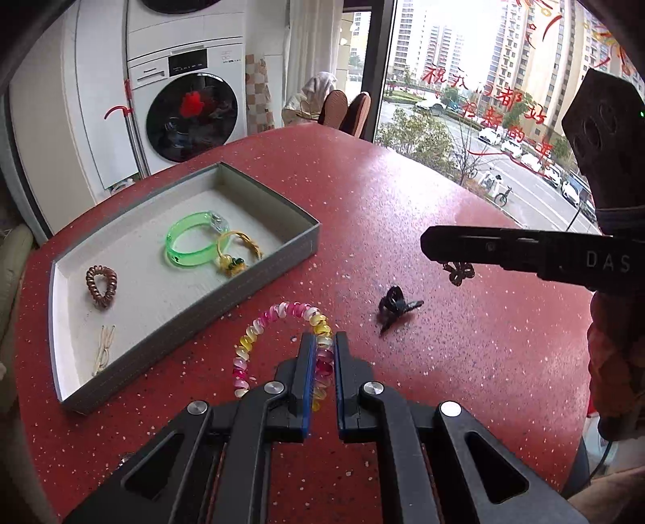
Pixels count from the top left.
* **range to the point at 412,204:** 26.3 centimeters
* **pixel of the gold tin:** no gold tin visible
* **grey tray pixel:** 265,277
* **more distant of the point at 315,156 / the point at 133,254:** the point at 315,156
